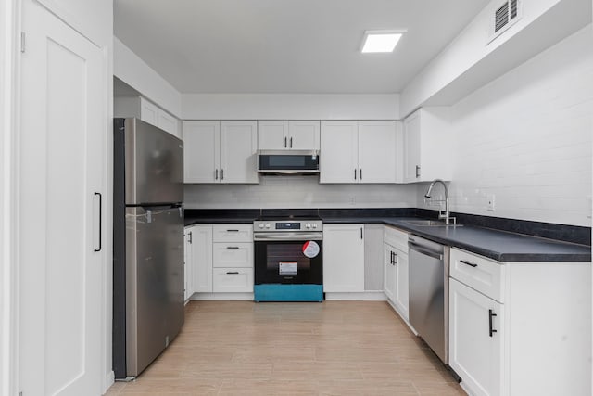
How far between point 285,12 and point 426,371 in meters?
2.60

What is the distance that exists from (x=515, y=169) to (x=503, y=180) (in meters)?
0.16

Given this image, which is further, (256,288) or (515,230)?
(256,288)

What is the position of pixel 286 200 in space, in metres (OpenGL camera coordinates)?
(-0.13, -0.04, -4.50)

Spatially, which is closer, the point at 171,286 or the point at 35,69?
the point at 35,69

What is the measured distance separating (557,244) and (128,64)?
3.26 m

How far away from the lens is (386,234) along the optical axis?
3.77 m

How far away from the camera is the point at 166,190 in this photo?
2578 millimetres

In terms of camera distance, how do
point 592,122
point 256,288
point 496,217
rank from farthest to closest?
point 256,288, point 496,217, point 592,122

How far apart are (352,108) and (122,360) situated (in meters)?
3.42

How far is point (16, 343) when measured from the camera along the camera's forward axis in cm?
143

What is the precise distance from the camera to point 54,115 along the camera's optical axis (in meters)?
1.66

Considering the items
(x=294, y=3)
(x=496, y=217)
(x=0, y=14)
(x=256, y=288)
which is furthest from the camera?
(x=256, y=288)

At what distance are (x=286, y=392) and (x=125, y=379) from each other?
1046 mm

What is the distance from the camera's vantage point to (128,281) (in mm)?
2164

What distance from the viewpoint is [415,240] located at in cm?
278

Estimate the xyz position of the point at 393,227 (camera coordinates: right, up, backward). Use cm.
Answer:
(98, -30, -350)

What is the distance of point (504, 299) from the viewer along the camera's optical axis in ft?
5.34

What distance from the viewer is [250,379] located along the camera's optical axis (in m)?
2.24

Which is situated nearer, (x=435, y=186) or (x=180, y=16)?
(x=180, y=16)

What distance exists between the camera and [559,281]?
1606 millimetres

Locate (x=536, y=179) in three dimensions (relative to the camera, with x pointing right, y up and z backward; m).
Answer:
(1.55, 0.12, -2.23)

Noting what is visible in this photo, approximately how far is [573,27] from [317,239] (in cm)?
275
